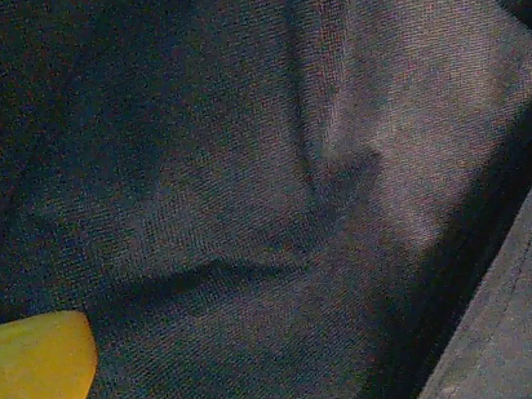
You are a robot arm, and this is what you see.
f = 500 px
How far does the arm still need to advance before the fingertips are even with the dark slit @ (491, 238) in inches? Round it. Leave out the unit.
4
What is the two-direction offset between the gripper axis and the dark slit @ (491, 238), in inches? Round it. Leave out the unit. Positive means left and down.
-2, 2
